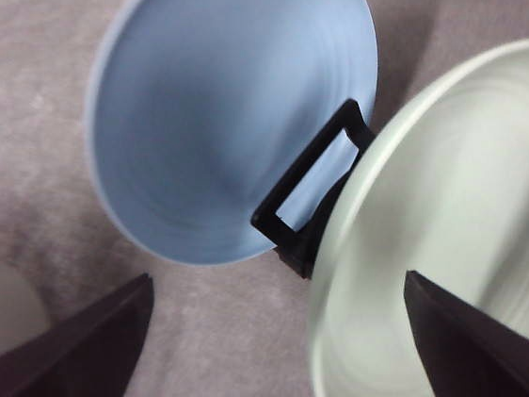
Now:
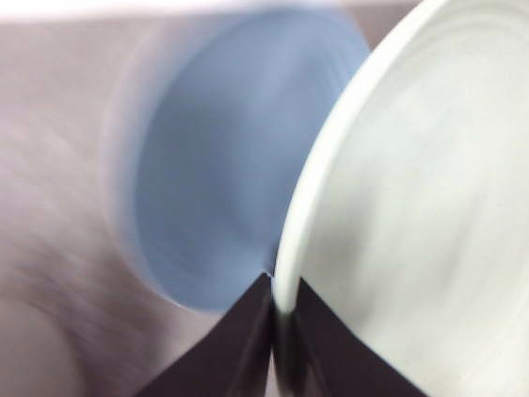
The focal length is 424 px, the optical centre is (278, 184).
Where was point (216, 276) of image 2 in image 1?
[191, 225]
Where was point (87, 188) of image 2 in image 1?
[63, 143]
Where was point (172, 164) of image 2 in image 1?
[138, 98]
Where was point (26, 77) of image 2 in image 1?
[1, 31]
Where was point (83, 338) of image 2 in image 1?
[58, 294]
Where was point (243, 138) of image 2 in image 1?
[218, 75]
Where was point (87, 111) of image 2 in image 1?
[63, 65]
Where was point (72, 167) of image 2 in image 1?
[48, 122]
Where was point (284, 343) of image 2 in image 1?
on the gripper
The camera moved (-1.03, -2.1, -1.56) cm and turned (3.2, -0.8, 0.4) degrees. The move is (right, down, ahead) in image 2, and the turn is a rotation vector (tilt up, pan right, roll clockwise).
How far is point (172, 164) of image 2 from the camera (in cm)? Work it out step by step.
Match in image 1: (138, 98)
Lens distortion: small
With the camera's turn undone = (138, 98) rotated by (-3.2, 0.8, -0.4) degrees = (145, 124)
Shift in y = 124 - 164 = -40 px
Pixels from centre = 124 - 184 = -60 px
Depth = (focal length × move down - pixels from centre × move ahead) / shift = (424 × (-2.1) - (-60) × (-1.56)) / (-40) = (-890.4 - 93.6) / (-40) = -984 / (-40) = 24.6 cm
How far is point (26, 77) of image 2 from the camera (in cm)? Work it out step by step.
Match in image 1: (1, 31)
Lens distortion: small
With the camera's turn undone = (1, 31) rotated by (-3.2, 0.8, -0.4) degrees = (13, 60)
Shift in y = 60 - 77 = -17 px
Pixels from centre = 60 - 184 = -124 px
Depth = (focal length × move down - pixels from centre × move ahead) / shift = (424 × (-2.1) - (-124) × (-1.56)) / (-17) = (-890.4 - 193.44) / (-17) = -1083.84 / (-17) = 63.8 cm
